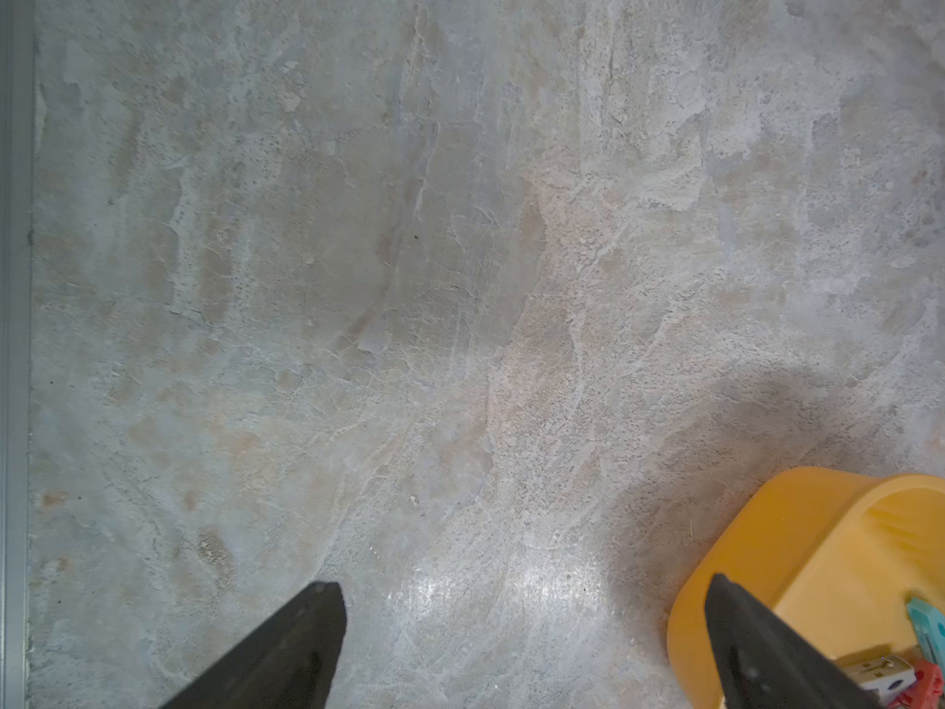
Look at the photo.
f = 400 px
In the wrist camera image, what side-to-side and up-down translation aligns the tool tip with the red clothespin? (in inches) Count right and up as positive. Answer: [9.2, -6.7]
